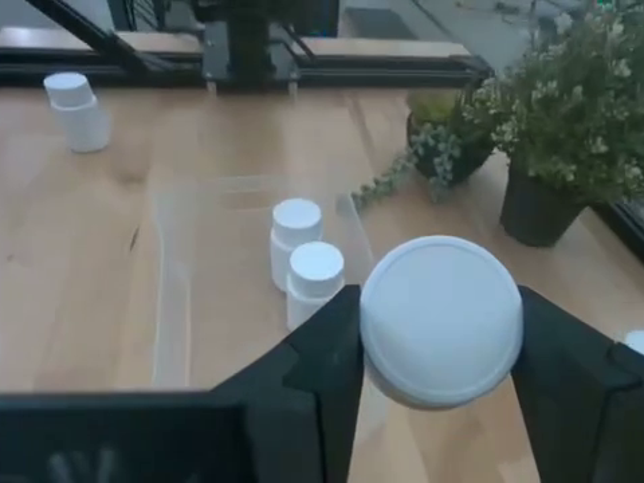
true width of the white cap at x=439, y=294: 3.3cm
